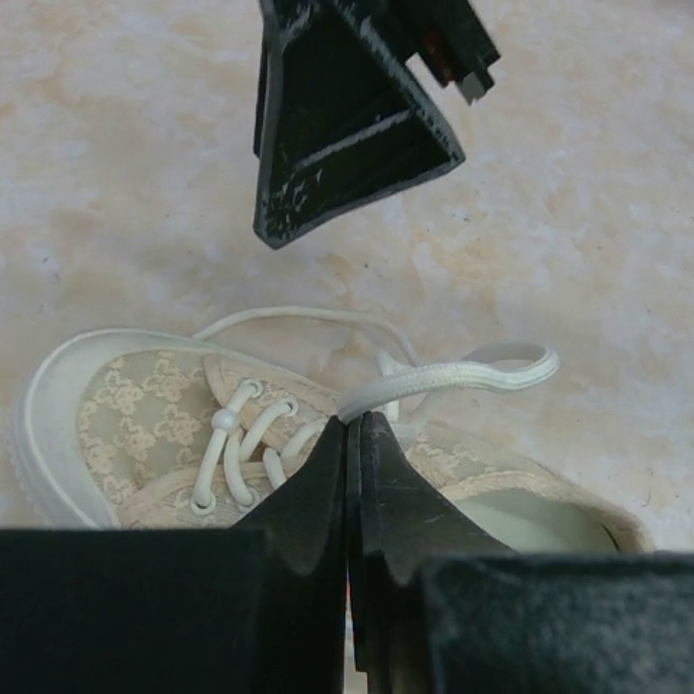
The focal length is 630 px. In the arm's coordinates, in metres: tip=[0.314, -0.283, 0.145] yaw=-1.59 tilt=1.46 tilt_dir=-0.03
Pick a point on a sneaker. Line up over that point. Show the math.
Sneaker: at (153, 420)
Where the gripper would land: (329, 569)
Gap right in the picture ≈ -0.070 m
Gap up in the picture ≈ 0.043 m
Picture right, in the arm's axes = (cos(yaw), sin(yaw)) = (cos(-1.59), sin(-1.59)) = (-0.019, -1.000)
Picture up, in the arm's axes = (-sin(yaw), cos(yaw)) = (1.000, -0.019)
Move = gap right * picture right + gap up * picture up = -0.070 * (-0.019, -1.000) + 0.043 * (1.000, -0.019) = (0.044, 0.069) m
Target = tip + move = (0.314, -0.283) + (0.044, 0.069) = (0.358, -0.214) m
Length of the move = sqrt(0.044^2 + 0.069^2) = 0.082 m
Lined up before moving (within 0.02 m)? 0.082 >= 0.02, so no
